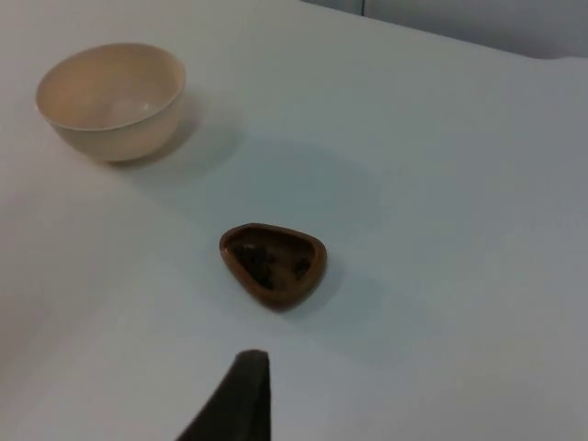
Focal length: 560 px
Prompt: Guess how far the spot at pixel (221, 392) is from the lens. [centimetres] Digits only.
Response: 9.7

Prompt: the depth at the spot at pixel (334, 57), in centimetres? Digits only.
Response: 69.4

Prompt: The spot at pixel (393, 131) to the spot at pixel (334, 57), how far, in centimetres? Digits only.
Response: 15.5

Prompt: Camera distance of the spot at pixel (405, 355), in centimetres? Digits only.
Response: 42.6

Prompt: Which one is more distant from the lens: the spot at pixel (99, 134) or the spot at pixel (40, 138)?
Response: spot at pixel (40, 138)

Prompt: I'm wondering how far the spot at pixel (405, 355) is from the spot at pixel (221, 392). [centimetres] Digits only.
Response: 34.9

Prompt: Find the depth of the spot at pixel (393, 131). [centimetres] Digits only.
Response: 59.9

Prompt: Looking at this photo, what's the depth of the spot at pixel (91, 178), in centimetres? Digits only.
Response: 56.2

